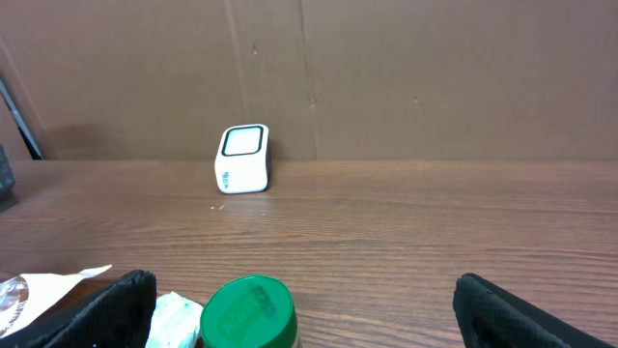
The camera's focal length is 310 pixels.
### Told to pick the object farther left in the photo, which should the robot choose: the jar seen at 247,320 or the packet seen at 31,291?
the packet

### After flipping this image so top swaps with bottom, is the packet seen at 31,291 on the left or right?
left

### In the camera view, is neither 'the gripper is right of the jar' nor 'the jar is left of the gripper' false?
yes

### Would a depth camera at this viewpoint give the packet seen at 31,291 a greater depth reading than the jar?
yes

